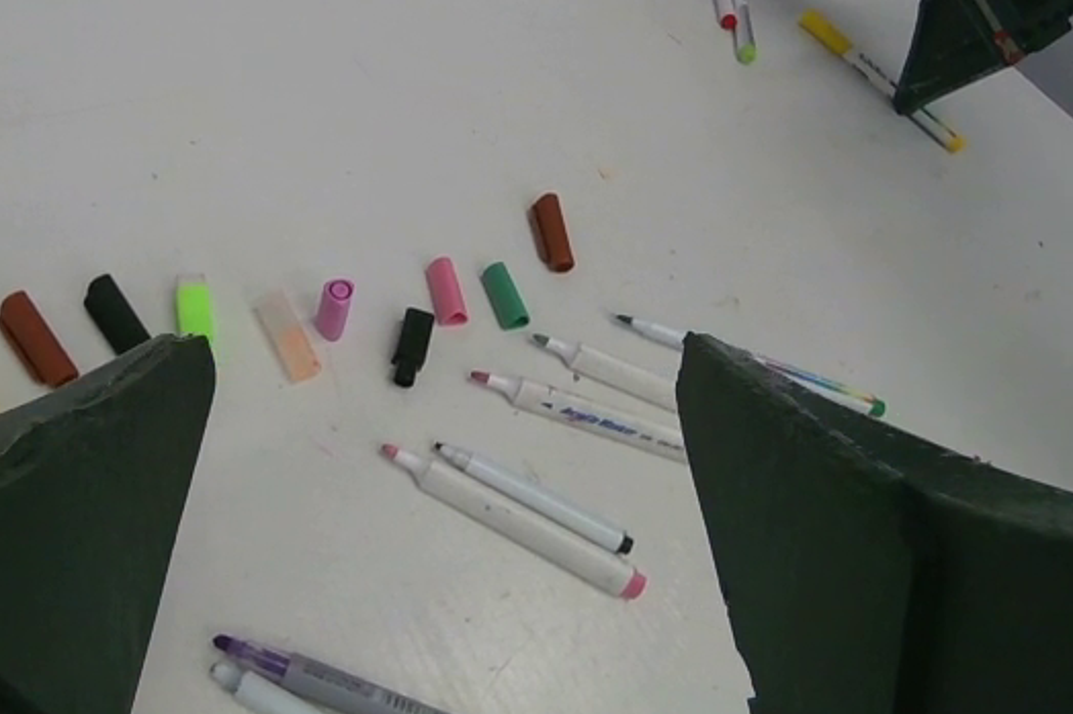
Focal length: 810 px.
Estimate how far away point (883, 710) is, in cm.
7.9
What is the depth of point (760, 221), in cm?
44.6
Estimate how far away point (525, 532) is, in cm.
30.3
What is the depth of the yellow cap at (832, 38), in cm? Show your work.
Actual size ~ 3.9 cm
Edges: (806, 15), (847, 52)
Apparent size = sqrt((847 - 806)**2 + (52 - 15)**2) = 55 px
Distance = focal length * actual size / apparent size = 810 * 3.9 / 55 = 57.4 cm
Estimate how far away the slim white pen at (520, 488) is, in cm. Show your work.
Actual size ~ 8.4 cm
Edges: (439, 444), (630, 548)
Apparent size = sqrt((630 - 439)**2 + (548 - 444)**2) = 217 px
Distance = focal length * actual size / apparent size = 810 * 8.4 / 217 = 31.4 cm
